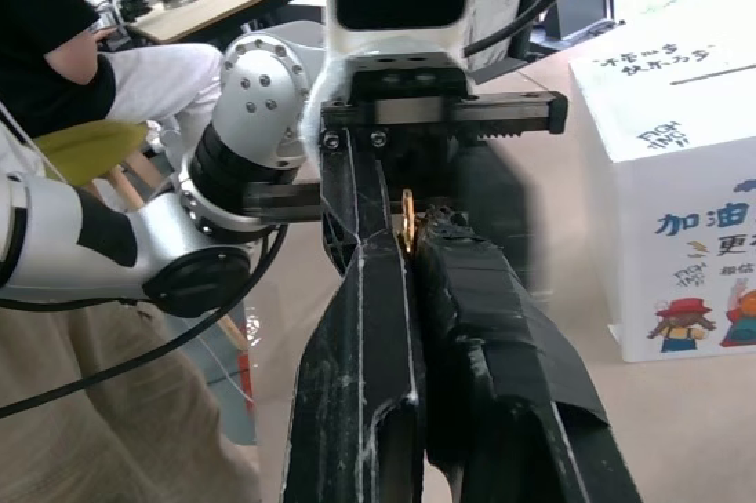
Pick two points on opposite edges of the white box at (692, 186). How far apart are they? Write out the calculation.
Real size ~ 18.3 cm
Edges: (684, 40), (703, 355)
Size in pixels = sqrt((703 - 684)**2 + (355 - 40)**2) = 316 px
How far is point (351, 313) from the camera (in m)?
0.067
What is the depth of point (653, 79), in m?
0.300
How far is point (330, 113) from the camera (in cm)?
16.7
